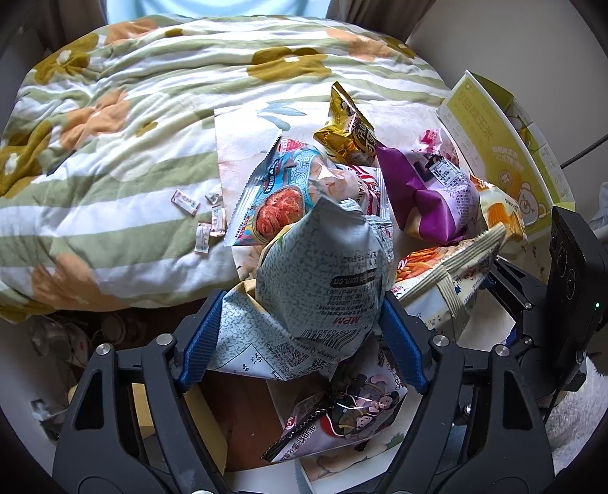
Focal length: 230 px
Give the range difference of the flowered quilt near <133, 125> relative to the purple bag near <429, 193>. Use inches.
Answer:
9.7 inches
Please give distance of the gold bag near <348, 129> from the point at <401, 330>. Use inches.
Answer:
7.6 inches
camera-to-gold bag near <348, 129> minus camera-to-grey newsprint-patterned bag near <323, 277>? Use inches.
Answer:
4.9 inches
What's the distance between the grey newsprint-patterned bag near <323, 277> and the flowered quilt near <133, 125>? Use inches.
Answer:
24.5 inches
What is the direct line distance between the purple bag near <429, 193> and the dark cartoon bag near <342, 418>? Use inches.
Answer:
7.2 inches
How far would I have to move to get from the point at <415, 172> to the point at <408, 338> in a straight line? Use inches.
Answer:
6.5 inches
Camera-wise, the point at <327, 228> or the dark cartoon bag near <342, 418>, which is closer?
Answer:
The point at <327, 228>
Check if the point at <133, 196> is closer to camera than the point at <353, 240>. True or false?
Answer:
False
